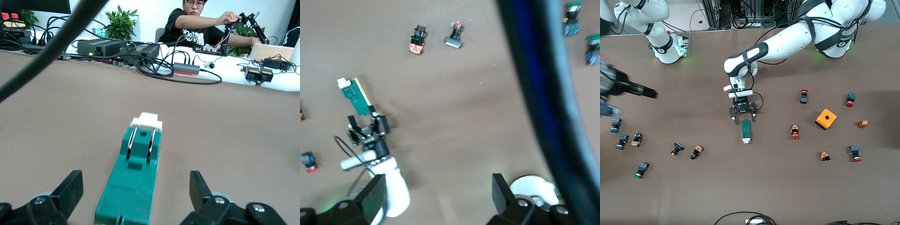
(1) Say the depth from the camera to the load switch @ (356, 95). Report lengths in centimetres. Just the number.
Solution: 57.8
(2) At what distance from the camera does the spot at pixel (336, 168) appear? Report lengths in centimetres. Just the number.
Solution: 75.0
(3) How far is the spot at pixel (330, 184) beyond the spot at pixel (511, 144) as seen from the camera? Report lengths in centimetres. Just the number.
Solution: 14.4
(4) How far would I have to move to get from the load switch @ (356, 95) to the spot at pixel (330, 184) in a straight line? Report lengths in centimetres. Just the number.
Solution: 48.5
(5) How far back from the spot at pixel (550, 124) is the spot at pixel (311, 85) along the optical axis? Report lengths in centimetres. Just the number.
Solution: 49.5
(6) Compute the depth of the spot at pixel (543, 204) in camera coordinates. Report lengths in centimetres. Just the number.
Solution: 57.7
